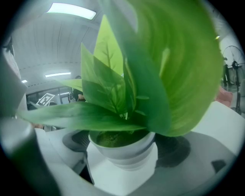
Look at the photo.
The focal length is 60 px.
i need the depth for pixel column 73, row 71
7.7 feet
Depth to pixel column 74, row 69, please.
7.6 feet
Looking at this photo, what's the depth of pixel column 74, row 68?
7.4 feet
